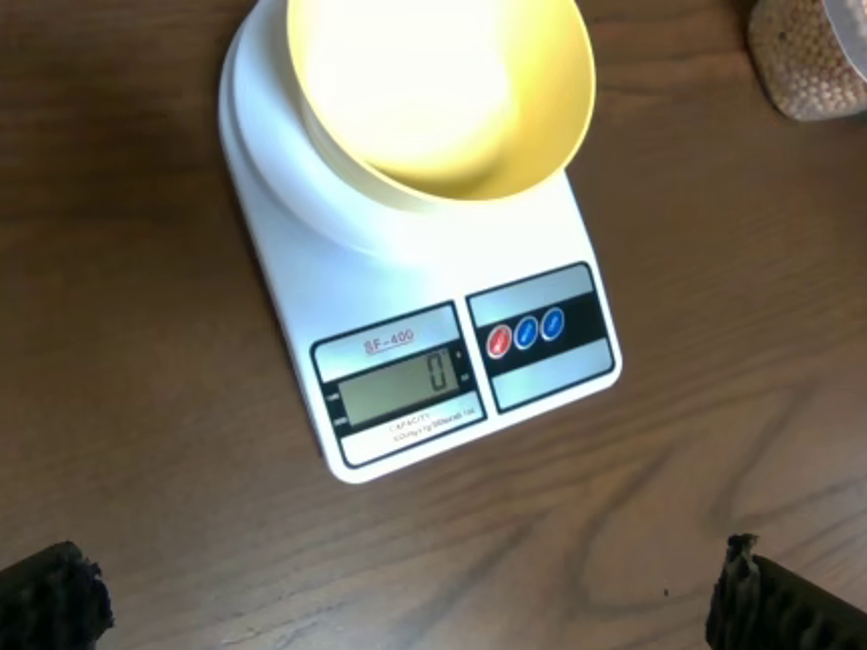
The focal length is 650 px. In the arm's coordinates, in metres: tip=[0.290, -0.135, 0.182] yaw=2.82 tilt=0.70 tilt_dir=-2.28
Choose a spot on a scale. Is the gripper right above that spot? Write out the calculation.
Scale: at (440, 303)
Where the gripper would land: (272, 520)
Error right in the picture ~ 0.065 m
Error up in the picture ~ 0.093 m
Picture right, in the arm's axes = (cos(yaw), sin(yaw)) = (cos(2.82), sin(2.82)) = (-0.949, 0.316)
Picture up, in the arm's axes = (-sin(yaw), cos(yaw)) = (-0.316, -0.949)
Move = error right * picture right + error up * picture up = 0.065 * (-0.949, 0.316) + 0.093 * (-0.316, -0.949) = (-0.091, -0.068) m
New position = tip + move = (0.290, -0.135) + (-0.091, -0.068) = (0.199, -0.203) m
Distance to move = sqrt((-0.091)**2 + (-0.068)**2) = 0.114 m
Lined up (within 0.02 m)? 0.114 >= 0.02, so no
